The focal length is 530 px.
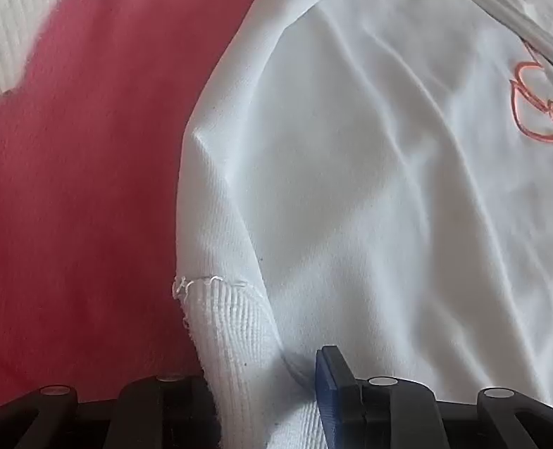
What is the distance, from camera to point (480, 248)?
200mm

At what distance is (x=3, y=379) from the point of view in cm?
11.6

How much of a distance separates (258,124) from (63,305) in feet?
0.299

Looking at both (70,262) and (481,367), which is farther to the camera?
(481,367)

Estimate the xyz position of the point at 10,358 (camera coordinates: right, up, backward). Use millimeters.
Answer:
(-67, -34, -119)

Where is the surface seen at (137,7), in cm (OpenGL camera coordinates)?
(-5.3, 8.4, -18.7)

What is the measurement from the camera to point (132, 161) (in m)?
0.158

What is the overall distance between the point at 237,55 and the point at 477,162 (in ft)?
0.406

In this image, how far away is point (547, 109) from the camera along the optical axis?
30.3cm

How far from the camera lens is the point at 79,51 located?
0.547 ft

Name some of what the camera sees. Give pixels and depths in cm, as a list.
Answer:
- white sweatshirt (451,166): 21.5 cm

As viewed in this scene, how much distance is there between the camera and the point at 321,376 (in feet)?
0.400

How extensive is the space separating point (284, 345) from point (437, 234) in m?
0.086

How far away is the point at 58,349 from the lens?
12.5 cm

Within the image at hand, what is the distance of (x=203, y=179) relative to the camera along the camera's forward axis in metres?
0.149

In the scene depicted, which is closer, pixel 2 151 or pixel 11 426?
pixel 11 426

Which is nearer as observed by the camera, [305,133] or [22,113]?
[22,113]

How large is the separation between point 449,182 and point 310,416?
0.120 metres
